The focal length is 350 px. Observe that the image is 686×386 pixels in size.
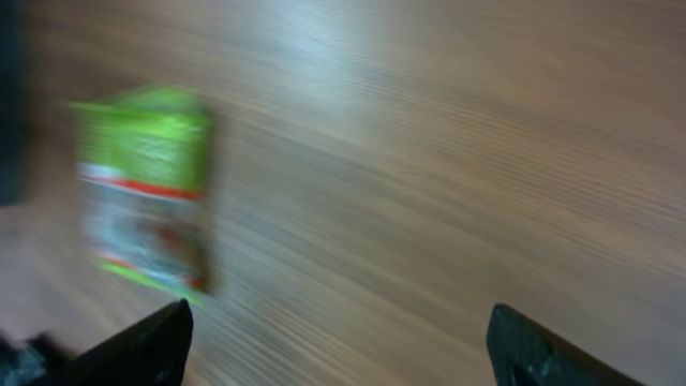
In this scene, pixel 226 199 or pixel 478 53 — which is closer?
pixel 478 53

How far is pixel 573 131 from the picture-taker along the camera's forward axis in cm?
17.6

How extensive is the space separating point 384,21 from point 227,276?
22.6cm

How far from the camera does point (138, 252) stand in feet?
0.949

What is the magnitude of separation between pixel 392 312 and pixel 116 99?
1.023ft

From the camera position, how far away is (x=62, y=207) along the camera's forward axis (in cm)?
38.7

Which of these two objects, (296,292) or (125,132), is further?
(125,132)

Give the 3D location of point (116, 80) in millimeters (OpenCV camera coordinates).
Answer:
(-209, -104, 322)

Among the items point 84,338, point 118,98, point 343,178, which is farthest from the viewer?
point 84,338

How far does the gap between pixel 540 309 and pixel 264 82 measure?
229mm

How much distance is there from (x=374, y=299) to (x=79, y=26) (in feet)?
1.236

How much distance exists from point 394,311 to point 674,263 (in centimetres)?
14.7

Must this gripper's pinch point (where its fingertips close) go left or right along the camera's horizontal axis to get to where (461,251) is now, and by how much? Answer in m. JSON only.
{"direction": "right", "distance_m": 0.073}

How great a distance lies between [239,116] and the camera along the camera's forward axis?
0.265 m

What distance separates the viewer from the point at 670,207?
0.163 m

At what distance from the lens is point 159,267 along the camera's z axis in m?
0.281

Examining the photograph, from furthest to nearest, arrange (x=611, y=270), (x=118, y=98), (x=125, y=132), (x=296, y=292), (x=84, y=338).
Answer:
(x=84, y=338)
(x=118, y=98)
(x=125, y=132)
(x=296, y=292)
(x=611, y=270)

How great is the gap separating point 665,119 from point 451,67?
4.03 inches

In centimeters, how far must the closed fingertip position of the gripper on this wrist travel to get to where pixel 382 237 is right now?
13.5

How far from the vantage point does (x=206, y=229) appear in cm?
29.5

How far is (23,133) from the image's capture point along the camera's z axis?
1.325ft

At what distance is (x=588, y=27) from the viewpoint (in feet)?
0.553

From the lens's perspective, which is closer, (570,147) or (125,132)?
(570,147)

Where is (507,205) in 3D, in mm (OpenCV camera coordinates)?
(94, 7, 193)

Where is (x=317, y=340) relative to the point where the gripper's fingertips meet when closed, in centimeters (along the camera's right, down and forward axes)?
(-1.6, 7.6, 16.4)

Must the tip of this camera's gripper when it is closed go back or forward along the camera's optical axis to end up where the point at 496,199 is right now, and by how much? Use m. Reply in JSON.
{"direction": "forward", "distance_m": 0.100}

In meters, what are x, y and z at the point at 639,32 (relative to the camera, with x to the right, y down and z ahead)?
(0.140, -0.074, 0.161)
